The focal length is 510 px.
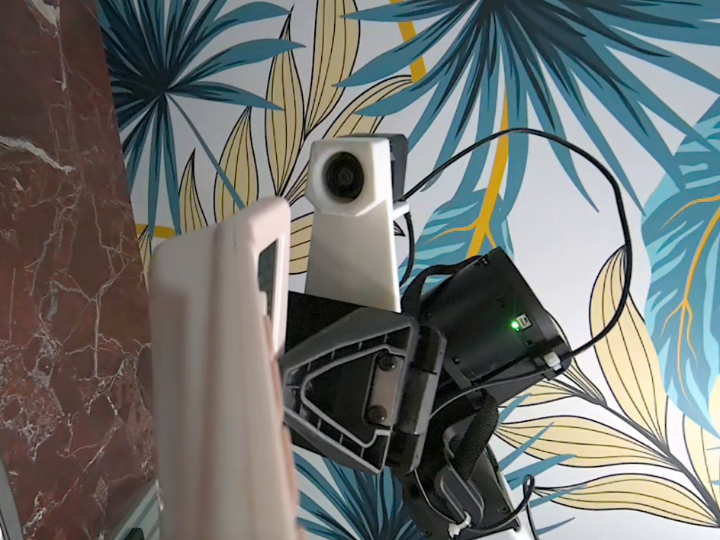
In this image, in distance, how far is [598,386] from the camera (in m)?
0.711

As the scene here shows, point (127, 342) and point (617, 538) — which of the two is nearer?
point (127, 342)

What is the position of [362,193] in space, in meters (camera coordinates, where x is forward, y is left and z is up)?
(0.246, 0.001, 0.032)

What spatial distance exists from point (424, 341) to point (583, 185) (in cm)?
49.7

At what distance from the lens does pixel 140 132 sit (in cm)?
67.9

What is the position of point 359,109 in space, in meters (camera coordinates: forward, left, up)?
(0.677, 0.008, 0.185)

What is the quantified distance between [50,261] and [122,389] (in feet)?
0.587

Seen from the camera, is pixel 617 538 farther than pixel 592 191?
Yes

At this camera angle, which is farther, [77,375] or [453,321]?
[77,375]

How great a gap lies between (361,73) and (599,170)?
0.287 m

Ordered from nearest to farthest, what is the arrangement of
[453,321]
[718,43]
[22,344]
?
[453,321]
[22,344]
[718,43]

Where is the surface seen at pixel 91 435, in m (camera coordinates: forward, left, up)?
(0.466, 0.271, -0.158)

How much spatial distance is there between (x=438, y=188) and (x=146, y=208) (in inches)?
15.38

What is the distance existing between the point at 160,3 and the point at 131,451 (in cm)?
54.5

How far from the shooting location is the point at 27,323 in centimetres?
38.5

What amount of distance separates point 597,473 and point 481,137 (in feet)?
1.365

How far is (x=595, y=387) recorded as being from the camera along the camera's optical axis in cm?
71.1

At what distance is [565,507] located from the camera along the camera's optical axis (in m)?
0.736

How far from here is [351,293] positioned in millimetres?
260

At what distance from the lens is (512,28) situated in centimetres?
66.6

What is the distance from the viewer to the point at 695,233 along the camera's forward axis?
0.688 m

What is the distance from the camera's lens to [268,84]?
0.673 meters

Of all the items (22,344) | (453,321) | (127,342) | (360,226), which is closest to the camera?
(360,226)
